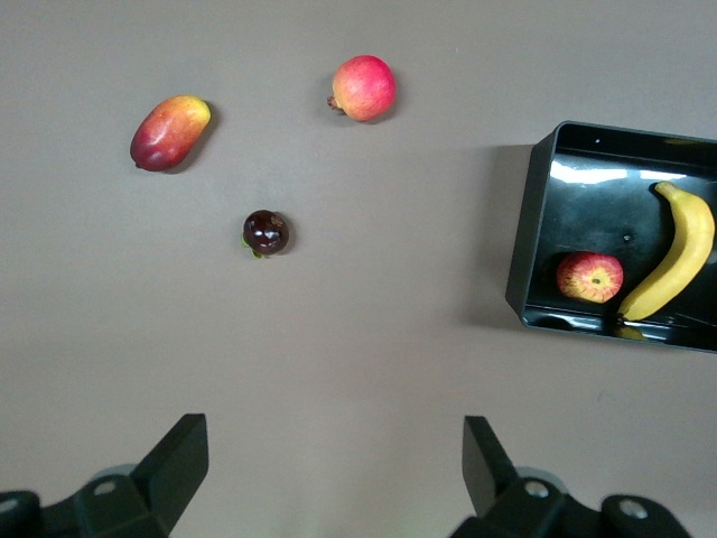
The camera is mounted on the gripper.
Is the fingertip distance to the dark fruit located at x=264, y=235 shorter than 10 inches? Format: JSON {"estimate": false}
